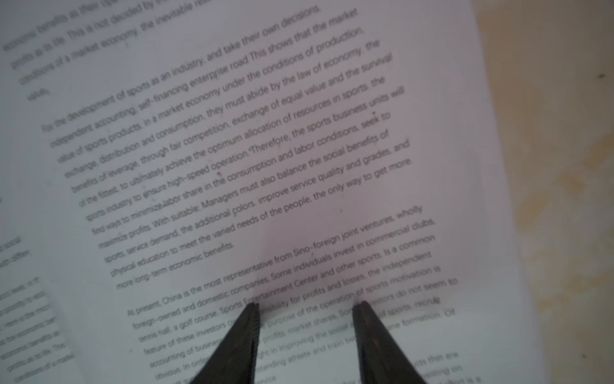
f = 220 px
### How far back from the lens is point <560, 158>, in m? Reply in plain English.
In this image, the depth of point <560, 158> is roughly 0.085 metres.

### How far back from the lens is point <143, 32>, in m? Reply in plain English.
In this image, the depth of point <143, 32> is roughly 0.085 metres.

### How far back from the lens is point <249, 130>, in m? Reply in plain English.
In this image, the depth of point <249, 130> is roughly 0.088 metres.

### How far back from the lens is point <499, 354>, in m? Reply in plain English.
In this image, the depth of point <499, 354> is roughly 0.095 metres.

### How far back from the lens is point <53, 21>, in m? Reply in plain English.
In this image, the depth of point <53, 21> is roughly 0.086 metres.

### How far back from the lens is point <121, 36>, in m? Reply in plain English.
In this image, the depth of point <121, 36> is roughly 0.086 metres.

